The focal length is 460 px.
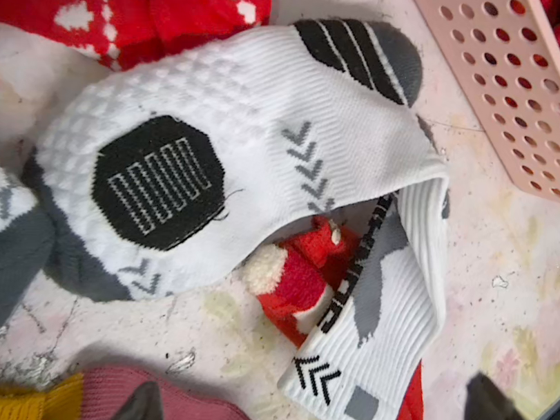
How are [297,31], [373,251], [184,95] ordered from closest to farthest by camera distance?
[184,95] < [297,31] < [373,251]

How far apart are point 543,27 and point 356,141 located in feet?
0.309

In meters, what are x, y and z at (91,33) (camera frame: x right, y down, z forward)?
(-0.072, -0.064, 0.177)

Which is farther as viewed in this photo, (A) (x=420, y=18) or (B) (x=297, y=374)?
(A) (x=420, y=18)

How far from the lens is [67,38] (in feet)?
0.578

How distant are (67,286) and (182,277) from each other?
4.4 cm

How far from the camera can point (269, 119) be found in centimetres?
20.1

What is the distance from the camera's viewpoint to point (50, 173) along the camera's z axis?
0.585 feet

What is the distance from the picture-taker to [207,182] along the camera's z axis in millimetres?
197

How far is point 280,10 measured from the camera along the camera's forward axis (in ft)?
0.726

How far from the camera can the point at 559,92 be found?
0.213 m

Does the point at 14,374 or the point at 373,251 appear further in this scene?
the point at 373,251

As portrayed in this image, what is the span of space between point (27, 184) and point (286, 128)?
10.1 centimetres

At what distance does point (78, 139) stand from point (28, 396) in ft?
0.340

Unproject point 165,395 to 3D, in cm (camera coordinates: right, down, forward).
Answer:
(-5.2, 7.8, 23.2)

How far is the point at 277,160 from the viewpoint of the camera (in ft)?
0.682

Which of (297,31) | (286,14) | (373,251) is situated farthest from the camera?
(373,251)

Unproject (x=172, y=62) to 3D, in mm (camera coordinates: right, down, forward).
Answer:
(-42, -55, 180)

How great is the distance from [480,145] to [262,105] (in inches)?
6.99

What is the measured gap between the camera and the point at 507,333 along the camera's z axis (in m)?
0.358

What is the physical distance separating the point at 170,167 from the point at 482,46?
171 millimetres

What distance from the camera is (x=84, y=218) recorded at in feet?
0.578

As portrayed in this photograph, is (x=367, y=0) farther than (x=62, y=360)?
Yes
